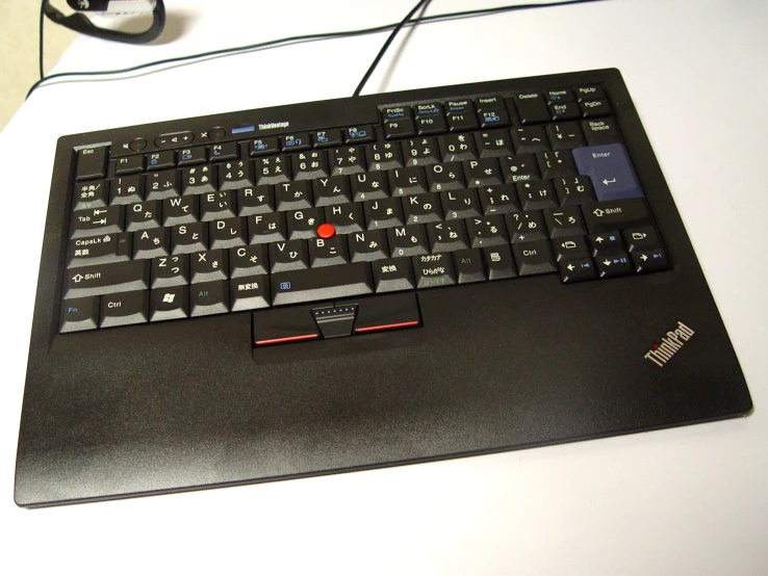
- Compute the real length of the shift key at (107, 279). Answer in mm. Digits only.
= 40
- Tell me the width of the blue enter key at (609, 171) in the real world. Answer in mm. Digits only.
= 27
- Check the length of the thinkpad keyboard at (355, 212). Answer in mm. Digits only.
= 280
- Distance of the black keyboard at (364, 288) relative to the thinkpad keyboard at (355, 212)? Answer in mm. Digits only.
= 41
